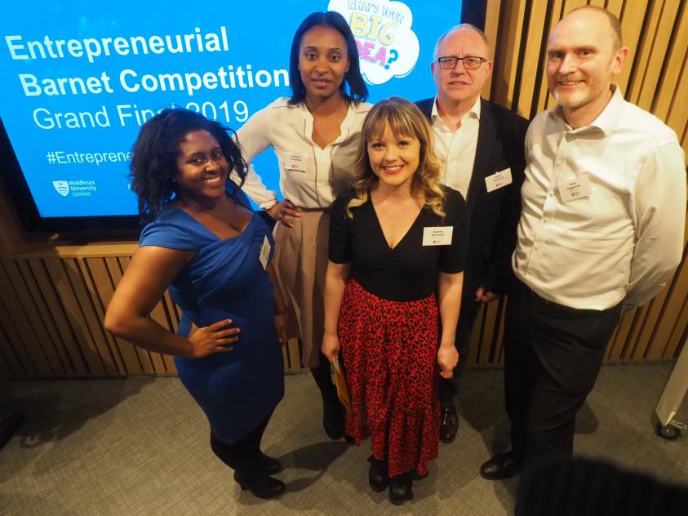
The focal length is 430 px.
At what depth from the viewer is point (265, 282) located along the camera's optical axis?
167cm

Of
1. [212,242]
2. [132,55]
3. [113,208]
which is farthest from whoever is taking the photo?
[113,208]

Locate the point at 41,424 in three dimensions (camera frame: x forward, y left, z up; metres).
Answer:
(2.64, 1.85, -1.02)

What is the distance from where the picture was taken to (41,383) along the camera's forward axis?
2.95 m

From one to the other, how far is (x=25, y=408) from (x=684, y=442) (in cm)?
389

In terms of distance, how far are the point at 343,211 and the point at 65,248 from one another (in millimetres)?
1846

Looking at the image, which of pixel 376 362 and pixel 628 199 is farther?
pixel 376 362

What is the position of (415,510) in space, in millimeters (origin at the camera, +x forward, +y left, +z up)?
(2062, -340, -1208)

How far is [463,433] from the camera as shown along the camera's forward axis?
245 centimetres

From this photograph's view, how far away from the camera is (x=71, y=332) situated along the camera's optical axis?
279cm

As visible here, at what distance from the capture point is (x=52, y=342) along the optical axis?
2830 millimetres

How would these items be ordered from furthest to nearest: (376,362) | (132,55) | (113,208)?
(113,208)
(132,55)
(376,362)

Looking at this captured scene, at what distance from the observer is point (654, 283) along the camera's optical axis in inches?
63.9

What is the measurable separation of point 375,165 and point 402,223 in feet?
0.75

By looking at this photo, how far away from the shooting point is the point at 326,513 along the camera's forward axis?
2.07 m

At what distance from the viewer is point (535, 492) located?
0.48 metres

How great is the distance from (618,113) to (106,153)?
7.76 feet

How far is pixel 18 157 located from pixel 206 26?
1.27 m

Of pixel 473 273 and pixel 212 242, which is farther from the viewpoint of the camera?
pixel 473 273

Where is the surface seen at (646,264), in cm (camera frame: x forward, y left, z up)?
(156, -110, -3)

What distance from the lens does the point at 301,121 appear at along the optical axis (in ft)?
6.04

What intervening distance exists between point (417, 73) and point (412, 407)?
5.21 ft

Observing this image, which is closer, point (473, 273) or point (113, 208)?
point (473, 273)
